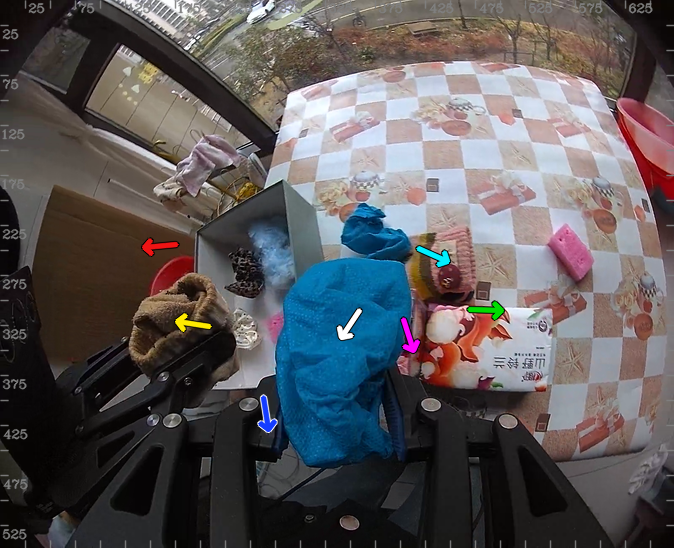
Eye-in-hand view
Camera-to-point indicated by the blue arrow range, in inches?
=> 2.7 in
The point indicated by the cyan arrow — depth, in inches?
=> 10.8 in
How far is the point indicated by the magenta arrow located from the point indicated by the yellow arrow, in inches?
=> 7.6 in
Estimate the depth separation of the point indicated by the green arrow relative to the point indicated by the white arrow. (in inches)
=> 6.4 in
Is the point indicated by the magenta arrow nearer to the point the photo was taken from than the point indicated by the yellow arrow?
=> no
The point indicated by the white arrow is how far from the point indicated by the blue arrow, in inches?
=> 1.5 in
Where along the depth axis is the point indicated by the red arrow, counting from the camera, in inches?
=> 30.0 in
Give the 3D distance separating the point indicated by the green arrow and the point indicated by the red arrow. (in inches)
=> 41.6 in
